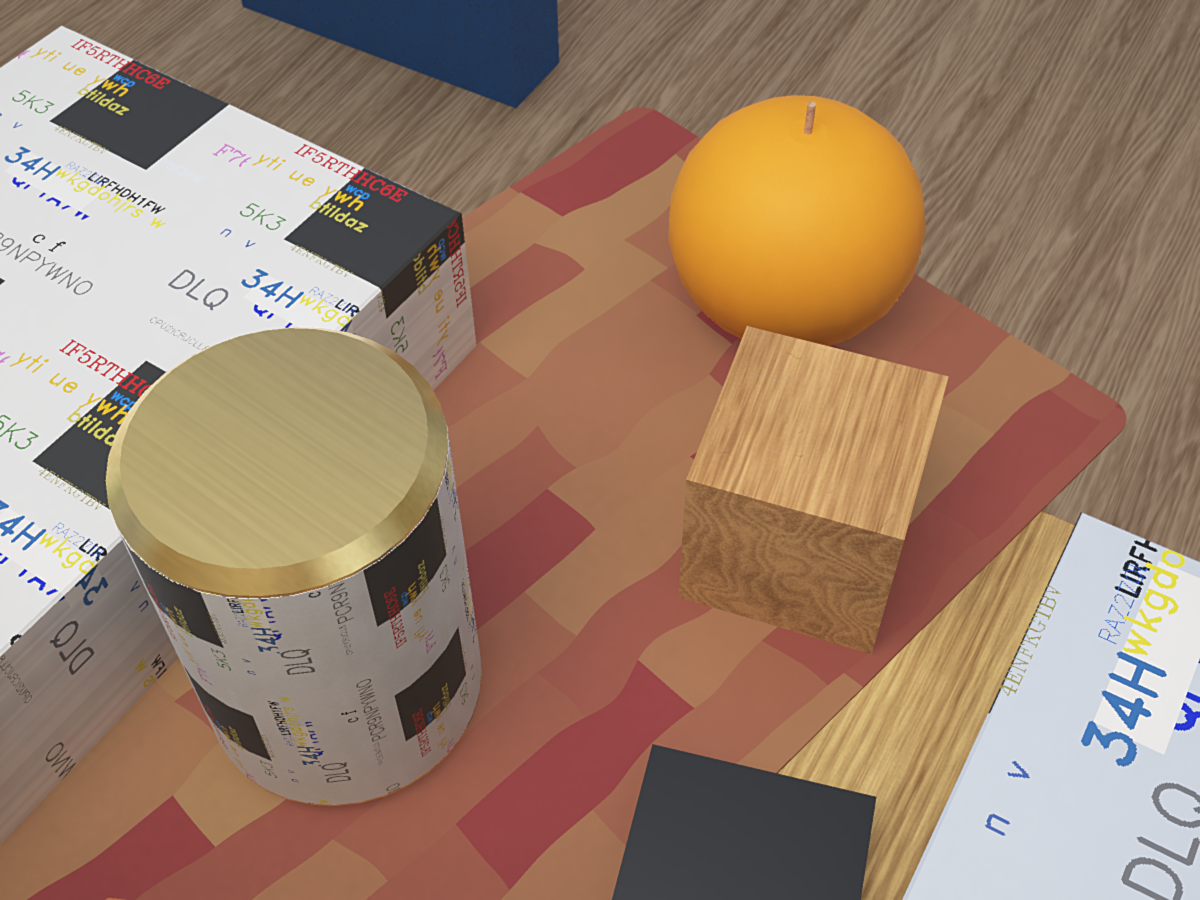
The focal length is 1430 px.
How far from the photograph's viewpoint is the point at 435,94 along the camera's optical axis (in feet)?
5.393

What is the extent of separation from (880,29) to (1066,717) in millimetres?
1532

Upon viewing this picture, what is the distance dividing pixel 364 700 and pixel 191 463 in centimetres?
6.9

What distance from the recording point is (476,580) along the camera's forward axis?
1.372 feet

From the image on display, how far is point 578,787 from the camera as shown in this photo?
0.378 meters

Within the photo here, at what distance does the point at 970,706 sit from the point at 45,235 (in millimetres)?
297

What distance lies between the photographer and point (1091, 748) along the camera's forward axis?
30.2 cm

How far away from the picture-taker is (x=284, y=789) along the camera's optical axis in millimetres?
367

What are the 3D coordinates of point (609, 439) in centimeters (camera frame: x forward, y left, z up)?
(45.0, -0.3, 0.3)

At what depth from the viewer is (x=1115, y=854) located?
28.8 centimetres

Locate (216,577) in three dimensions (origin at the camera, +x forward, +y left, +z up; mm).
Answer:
(291, 78, -26)

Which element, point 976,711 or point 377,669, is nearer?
point 377,669

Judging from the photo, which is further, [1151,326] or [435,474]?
[1151,326]

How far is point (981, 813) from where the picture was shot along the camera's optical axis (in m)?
0.293

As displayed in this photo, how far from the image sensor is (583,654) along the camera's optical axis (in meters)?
0.403

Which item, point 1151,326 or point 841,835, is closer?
point 841,835

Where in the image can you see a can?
[305, 557]

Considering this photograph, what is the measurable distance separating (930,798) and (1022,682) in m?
0.078
